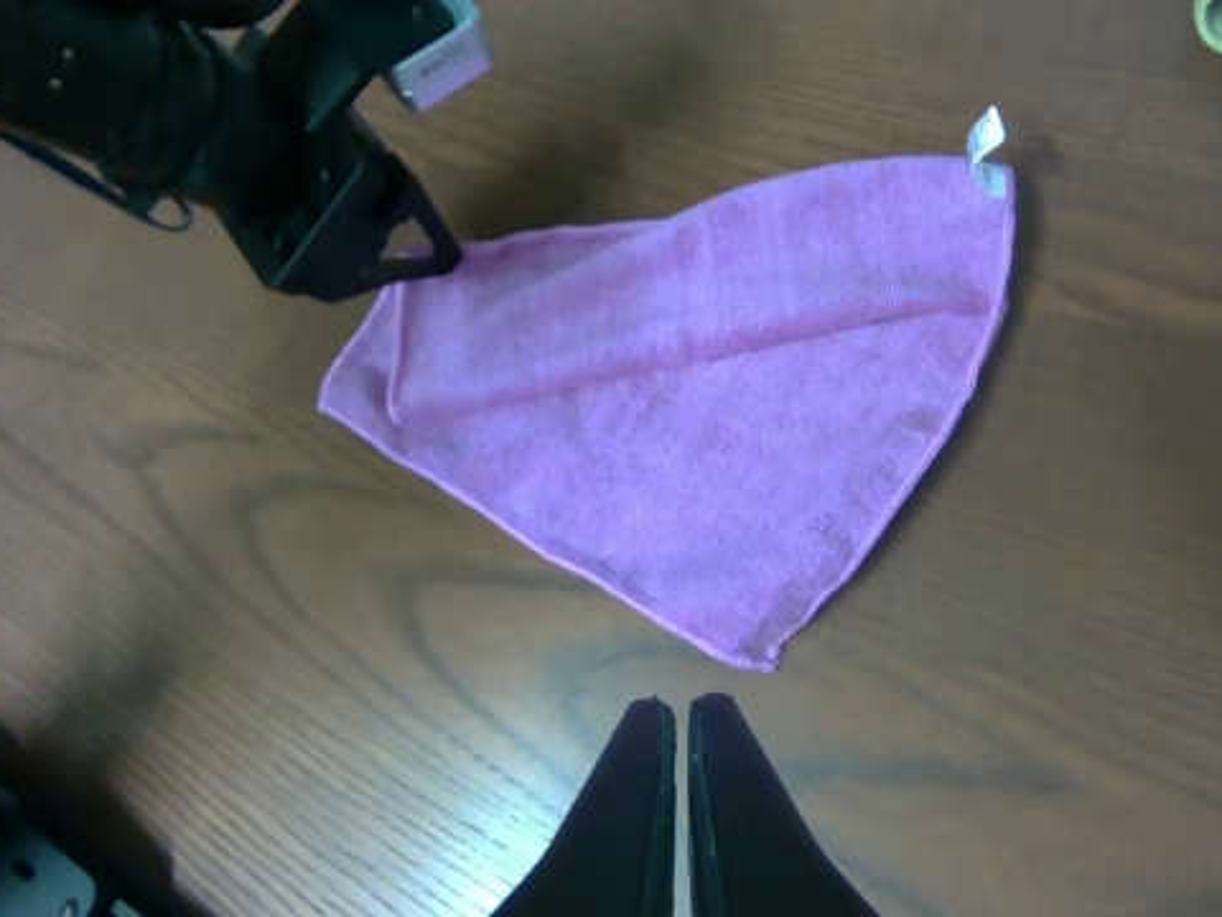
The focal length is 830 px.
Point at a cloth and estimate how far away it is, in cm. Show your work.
Pixel: (673, 385)
Opposite edges: (543, 554), (784, 176)
Apparent size = sqrt((784 - 543)^2 + (554 - 176)^2) = 448 px
Real size: about 21.3 cm
Distance = focal length * real size / apparent size = 830 * 21.3 / 448 = 39.5 cm
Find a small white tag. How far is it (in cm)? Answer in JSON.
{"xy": [986, 138], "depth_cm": 36.7}
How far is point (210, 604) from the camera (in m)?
0.421
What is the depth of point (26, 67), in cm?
23.2
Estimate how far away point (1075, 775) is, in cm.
29.2
